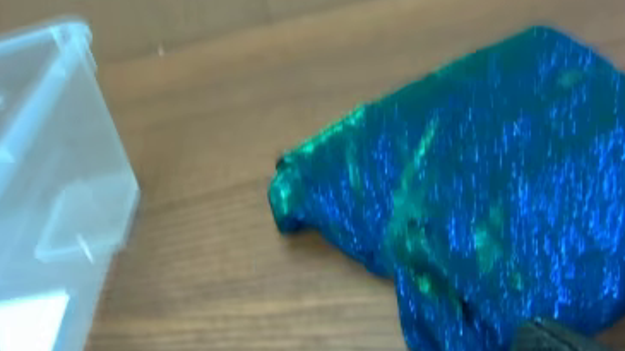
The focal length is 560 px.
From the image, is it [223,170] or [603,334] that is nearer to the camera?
[603,334]

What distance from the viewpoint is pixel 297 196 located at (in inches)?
13.25

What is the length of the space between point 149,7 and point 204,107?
0.184 m

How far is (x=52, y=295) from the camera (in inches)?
14.16

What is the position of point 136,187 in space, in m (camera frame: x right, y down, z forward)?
(-0.138, 0.009, 0.423)

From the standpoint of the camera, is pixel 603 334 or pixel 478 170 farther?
pixel 478 170

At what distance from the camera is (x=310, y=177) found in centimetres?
34.3

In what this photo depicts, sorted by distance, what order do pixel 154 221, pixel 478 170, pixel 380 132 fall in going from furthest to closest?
pixel 154 221, pixel 380 132, pixel 478 170

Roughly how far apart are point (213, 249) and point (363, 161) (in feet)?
0.375

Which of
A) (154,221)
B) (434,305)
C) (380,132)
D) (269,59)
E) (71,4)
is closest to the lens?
(434,305)

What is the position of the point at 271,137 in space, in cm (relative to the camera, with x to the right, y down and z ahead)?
(-3.3, -3.0, 44.3)

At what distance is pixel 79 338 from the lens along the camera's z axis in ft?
1.087

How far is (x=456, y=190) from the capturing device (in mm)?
293

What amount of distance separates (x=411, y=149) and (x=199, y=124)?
8.58 inches

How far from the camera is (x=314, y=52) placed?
0.531 m

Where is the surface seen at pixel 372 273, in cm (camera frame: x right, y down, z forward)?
(3.3, 5.4, 32.2)

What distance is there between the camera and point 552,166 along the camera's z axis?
11.32 inches

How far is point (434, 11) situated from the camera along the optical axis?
53.2cm

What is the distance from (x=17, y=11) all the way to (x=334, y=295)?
52.2 centimetres

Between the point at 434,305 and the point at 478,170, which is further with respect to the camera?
the point at 478,170

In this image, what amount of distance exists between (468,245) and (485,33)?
0.910ft

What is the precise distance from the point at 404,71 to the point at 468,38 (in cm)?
6.6

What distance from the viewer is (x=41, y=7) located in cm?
60.1
